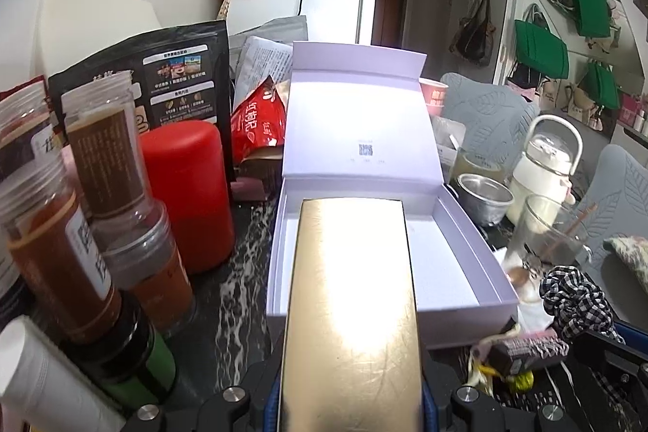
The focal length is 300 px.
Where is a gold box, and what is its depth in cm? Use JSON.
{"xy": [352, 355], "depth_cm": 8.9}
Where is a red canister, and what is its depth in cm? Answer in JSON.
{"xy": [183, 155], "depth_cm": 22.0}
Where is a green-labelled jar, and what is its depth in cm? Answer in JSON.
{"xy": [132, 364], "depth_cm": 15.4}
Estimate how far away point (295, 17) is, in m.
0.435
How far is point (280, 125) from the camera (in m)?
0.386
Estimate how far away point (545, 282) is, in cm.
15.0
